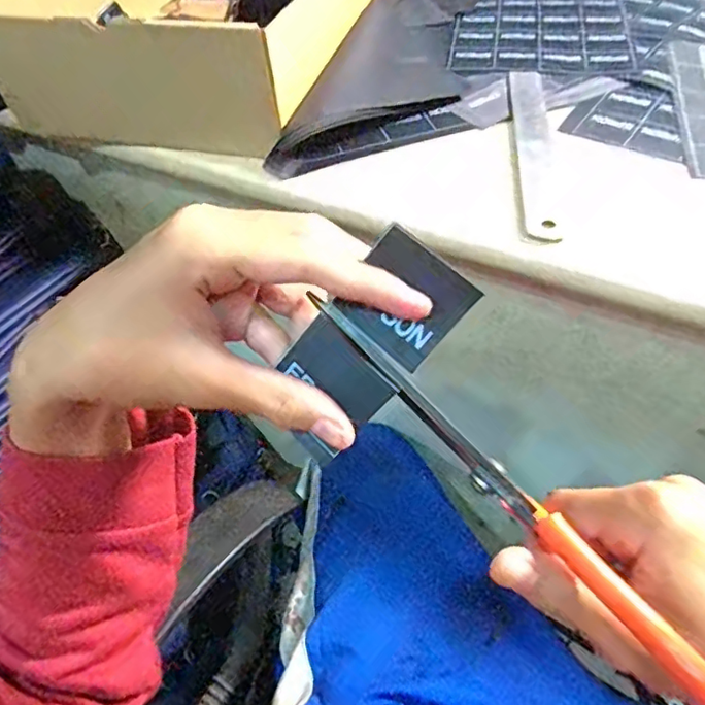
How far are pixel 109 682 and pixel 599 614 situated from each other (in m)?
0.254

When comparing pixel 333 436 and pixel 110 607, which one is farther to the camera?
pixel 110 607

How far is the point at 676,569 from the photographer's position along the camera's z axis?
20.1 centimetres

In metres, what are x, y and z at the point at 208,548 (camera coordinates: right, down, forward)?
(-0.114, 0.155, 0.463)

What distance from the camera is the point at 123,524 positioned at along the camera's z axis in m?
0.275

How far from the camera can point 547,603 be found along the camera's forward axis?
8.00 inches

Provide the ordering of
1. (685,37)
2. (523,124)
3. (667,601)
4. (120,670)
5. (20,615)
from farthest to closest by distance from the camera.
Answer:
1. (685,37)
2. (523,124)
3. (120,670)
4. (20,615)
5. (667,601)

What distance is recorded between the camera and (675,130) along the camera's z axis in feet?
1.483

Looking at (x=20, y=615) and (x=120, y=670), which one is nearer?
(x=20, y=615)

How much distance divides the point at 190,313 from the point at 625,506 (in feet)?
0.565

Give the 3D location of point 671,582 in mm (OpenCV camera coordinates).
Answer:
(110, 79, 202)

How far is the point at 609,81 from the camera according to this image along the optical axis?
19.83 inches

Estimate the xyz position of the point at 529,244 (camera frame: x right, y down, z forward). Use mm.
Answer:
(116, -71, 384)

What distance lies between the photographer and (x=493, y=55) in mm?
550

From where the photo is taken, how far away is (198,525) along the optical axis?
0.465 m

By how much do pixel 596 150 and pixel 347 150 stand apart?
0.190 metres

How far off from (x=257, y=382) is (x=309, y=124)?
0.937 ft

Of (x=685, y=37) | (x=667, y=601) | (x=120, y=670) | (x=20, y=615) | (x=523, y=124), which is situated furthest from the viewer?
(x=685, y=37)

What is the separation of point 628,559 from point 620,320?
0.759ft

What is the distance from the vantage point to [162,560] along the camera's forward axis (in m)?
0.303

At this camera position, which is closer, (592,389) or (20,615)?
(20,615)

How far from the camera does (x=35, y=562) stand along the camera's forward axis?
0.271 m

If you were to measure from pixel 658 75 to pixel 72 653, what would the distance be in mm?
596
